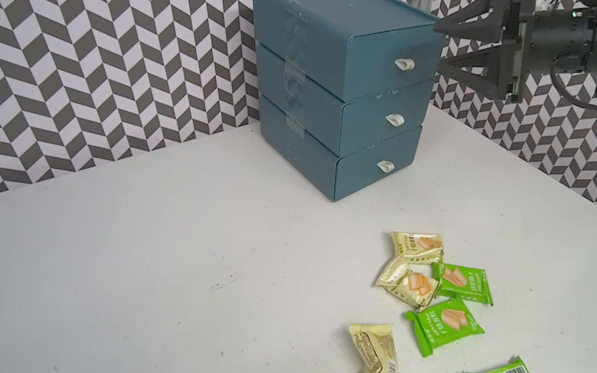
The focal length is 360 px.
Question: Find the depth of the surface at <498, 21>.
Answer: 34.4cm

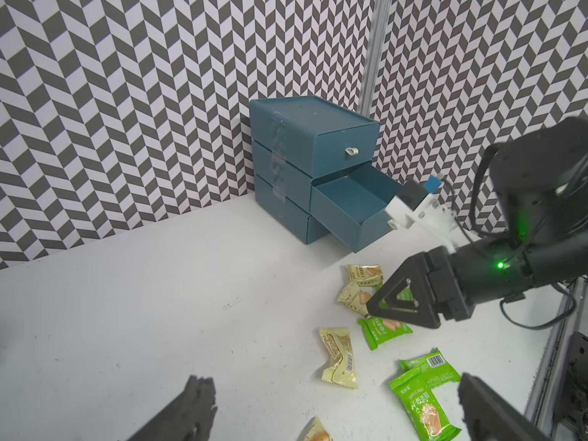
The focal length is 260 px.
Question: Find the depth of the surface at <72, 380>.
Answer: 34.6cm

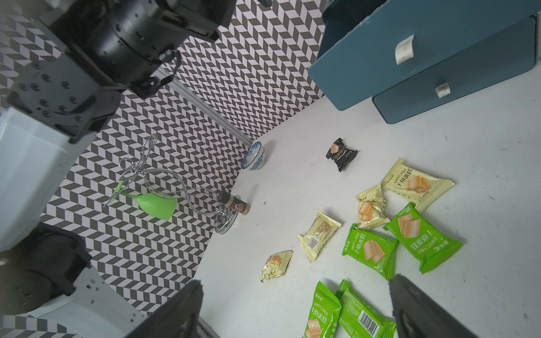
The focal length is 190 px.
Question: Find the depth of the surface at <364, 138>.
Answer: 39.1cm

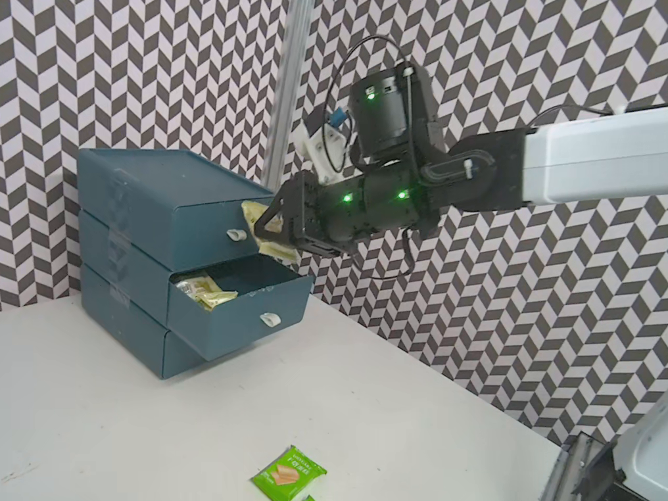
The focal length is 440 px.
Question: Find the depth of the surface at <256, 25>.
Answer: 84.6cm

